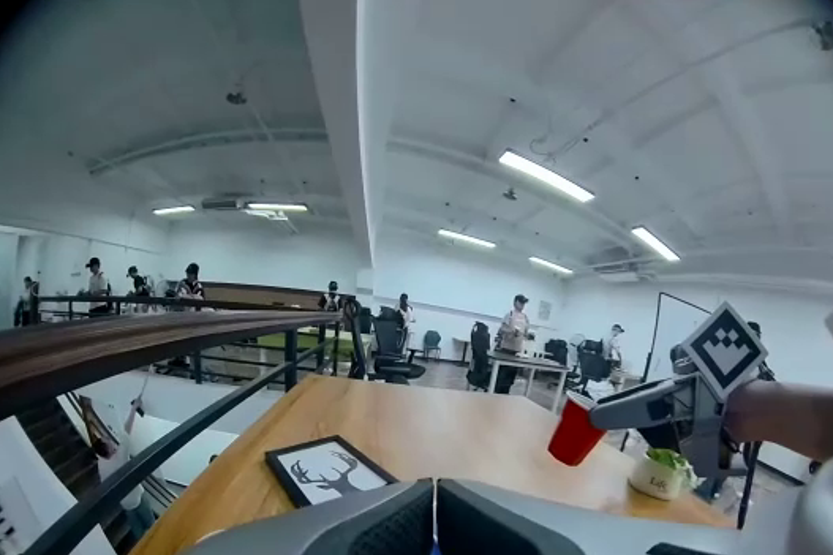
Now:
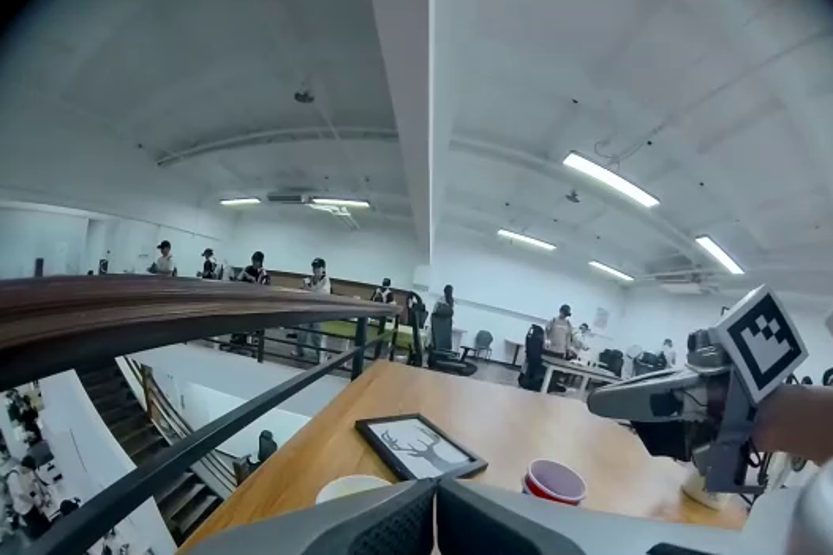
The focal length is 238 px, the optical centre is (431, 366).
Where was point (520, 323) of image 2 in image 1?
[465, 320]
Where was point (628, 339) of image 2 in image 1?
[571, 328]
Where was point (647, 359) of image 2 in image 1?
[589, 346]
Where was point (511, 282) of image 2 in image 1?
[454, 281]
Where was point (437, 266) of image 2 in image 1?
[379, 268]
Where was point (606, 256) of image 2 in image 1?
[545, 251]
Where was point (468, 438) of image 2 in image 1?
[391, 458]
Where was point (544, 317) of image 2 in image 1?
[488, 313]
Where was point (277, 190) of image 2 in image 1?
[212, 196]
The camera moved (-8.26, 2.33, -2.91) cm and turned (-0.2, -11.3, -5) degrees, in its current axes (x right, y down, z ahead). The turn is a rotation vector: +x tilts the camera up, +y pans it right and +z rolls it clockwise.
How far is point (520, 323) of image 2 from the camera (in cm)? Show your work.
In image 1: (465, 320)
Lens distortion: small
With the camera's turn undone = (465, 320) rotated by (0.2, 11.3, 5) degrees = (519, 322)
Shift in x = 519 − 520 = -1 px, too small to triangulate
Estimated depth ≈ 566.6 cm
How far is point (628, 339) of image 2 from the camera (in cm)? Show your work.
In image 1: (571, 328)
Lens distortion: too large to triangulate
Estimated depth ≈ 509.7 cm
